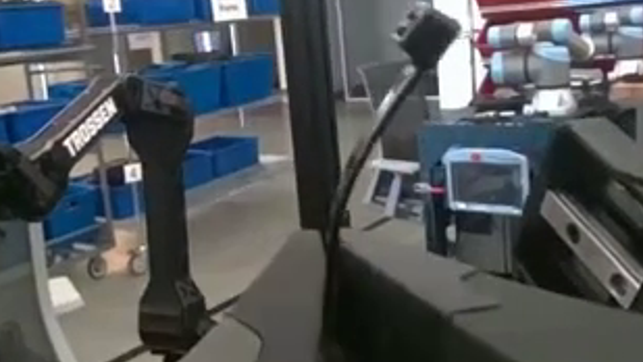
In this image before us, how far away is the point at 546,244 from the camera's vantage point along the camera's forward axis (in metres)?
0.222

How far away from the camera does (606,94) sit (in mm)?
2479

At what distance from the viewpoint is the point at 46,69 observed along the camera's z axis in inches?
135.89

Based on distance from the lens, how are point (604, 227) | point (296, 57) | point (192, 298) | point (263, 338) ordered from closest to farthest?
point (263, 338) → point (604, 227) → point (296, 57) → point (192, 298)

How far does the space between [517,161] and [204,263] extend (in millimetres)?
2064

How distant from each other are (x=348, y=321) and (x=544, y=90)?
2.484m

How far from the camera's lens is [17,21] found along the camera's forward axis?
308.3cm

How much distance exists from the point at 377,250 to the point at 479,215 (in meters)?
2.571

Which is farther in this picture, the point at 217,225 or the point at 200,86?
the point at 217,225

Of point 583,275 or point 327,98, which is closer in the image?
point 583,275

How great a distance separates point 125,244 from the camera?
11.853ft

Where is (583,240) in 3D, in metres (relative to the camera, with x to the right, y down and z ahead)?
(0.072, 0.016, 0.196)

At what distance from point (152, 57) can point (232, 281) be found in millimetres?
1348

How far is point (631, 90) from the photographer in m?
2.280

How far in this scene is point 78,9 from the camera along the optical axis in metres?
3.353

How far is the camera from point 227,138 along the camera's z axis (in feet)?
14.994

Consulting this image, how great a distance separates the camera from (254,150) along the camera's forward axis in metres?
4.695

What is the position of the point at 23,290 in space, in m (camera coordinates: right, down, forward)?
(-0.708, 0.259, 1.550)

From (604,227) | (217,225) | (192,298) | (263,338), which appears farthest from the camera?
(217,225)

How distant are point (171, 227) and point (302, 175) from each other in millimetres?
247

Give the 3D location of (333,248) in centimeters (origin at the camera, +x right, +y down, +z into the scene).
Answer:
(0.1, 1.0, 9.8)

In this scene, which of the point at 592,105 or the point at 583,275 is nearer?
the point at 583,275

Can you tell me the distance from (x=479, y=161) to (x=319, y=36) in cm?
193.4
